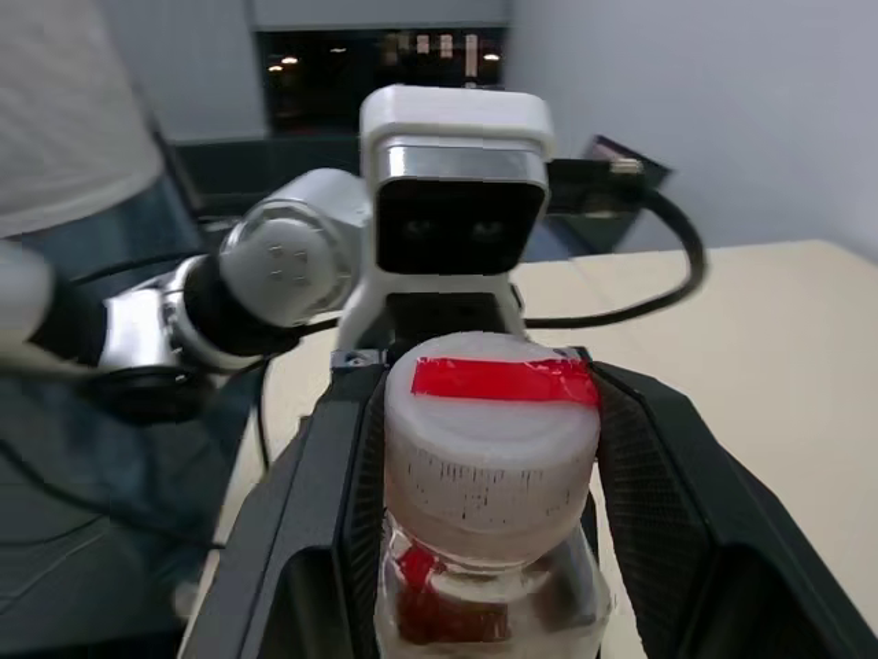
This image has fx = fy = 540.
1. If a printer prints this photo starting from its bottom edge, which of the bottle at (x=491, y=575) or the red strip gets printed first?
the bottle
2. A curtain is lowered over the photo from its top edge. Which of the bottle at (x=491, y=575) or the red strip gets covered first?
the red strip
